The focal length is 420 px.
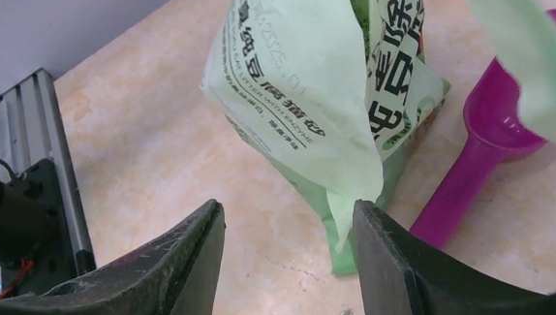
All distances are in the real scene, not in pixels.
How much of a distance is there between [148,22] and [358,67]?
0.522 m

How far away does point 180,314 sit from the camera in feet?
0.309

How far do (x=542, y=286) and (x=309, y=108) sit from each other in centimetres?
18.9

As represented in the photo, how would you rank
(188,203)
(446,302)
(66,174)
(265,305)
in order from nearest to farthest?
(446,302) → (265,305) → (188,203) → (66,174)

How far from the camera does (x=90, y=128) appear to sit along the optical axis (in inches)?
20.19

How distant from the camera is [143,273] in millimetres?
84

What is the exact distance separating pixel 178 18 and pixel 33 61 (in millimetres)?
239

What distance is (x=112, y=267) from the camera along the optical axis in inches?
3.58

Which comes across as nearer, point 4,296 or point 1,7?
point 4,296

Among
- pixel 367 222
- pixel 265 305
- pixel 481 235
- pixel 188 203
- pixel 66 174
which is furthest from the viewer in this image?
pixel 66 174

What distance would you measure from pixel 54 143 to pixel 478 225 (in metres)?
0.479

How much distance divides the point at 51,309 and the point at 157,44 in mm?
556

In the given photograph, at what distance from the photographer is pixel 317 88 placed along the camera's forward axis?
163mm

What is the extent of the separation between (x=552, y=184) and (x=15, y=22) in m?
0.667

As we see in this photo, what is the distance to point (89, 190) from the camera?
45.2 centimetres

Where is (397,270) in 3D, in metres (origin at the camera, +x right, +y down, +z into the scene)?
(0.025, 0.024, 0.086)

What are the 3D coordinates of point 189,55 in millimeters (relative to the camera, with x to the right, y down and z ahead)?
(-108, -124, 517)

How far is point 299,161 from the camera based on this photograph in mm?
220

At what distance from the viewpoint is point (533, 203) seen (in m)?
0.270

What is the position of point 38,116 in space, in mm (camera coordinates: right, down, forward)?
(-316, -54, 569)

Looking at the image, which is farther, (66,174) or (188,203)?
(66,174)

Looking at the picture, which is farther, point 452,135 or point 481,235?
point 452,135

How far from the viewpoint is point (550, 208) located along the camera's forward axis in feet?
0.866
